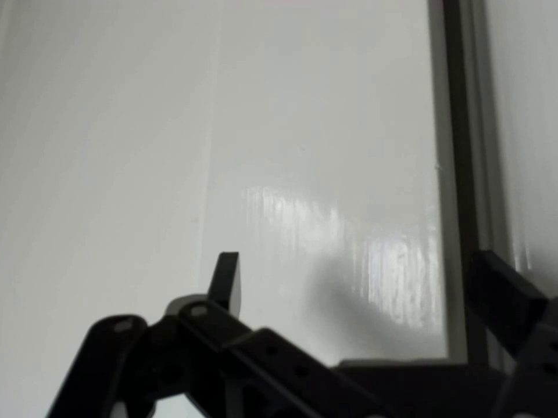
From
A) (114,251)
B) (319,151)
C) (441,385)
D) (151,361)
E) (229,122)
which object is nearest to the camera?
(441,385)

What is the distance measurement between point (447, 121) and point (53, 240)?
1.110 ft

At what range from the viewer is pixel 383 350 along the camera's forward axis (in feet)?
0.57

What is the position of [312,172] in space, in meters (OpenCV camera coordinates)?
(0.017, -0.019, 0.218)

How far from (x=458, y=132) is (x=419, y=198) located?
45mm

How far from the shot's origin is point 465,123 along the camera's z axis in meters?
0.20

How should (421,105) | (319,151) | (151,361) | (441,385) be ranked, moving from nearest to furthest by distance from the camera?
1. (441,385)
2. (151,361)
3. (421,105)
4. (319,151)

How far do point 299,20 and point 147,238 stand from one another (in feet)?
0.57

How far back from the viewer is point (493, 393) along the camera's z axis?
0.09 metres

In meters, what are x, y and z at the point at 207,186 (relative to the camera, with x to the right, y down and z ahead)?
(-0.045, -0.014, 0.266)

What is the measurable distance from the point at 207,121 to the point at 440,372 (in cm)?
22.9

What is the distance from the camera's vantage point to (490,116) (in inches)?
7.64

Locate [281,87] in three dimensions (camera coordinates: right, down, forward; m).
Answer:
(0.001, -0.070, 0.246)

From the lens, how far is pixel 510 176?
18.2cm

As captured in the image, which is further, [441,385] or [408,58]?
[408,58]

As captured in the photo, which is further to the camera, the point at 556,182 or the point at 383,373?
the point at 556,182

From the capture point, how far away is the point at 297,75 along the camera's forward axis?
0.24 metres

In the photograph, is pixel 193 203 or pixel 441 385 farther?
pixel 193 203

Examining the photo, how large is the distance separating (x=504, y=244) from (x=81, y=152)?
1.121 feet

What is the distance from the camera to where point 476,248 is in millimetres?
183

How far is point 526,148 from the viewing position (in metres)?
0.18

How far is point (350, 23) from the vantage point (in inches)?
9.01

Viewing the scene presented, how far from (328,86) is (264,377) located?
0.18 meters
